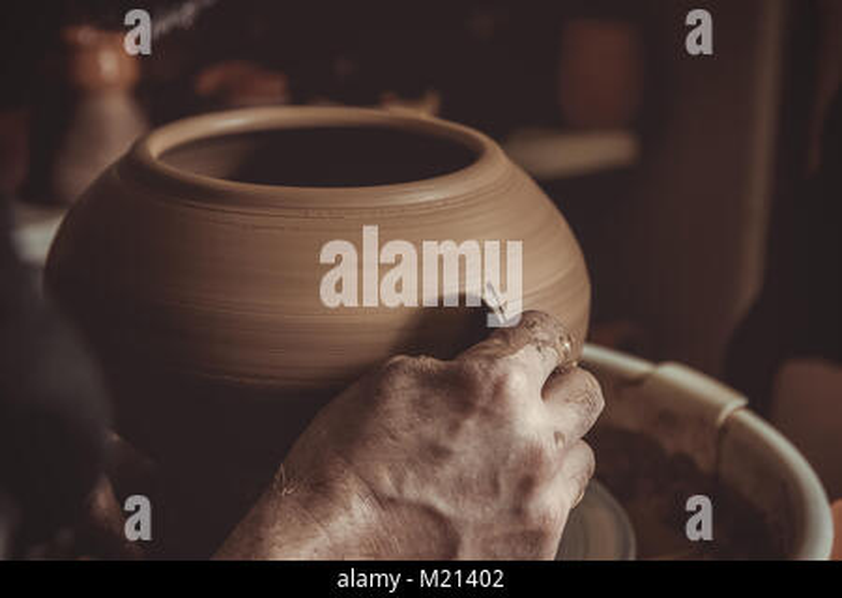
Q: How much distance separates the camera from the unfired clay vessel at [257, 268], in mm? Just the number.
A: 770
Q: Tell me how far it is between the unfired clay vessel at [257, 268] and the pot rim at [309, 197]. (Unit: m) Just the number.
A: 0.046
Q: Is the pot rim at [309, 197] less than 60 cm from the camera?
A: no
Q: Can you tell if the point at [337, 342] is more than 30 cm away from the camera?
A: yes
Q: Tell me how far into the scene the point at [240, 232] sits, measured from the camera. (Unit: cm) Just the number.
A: 77.6
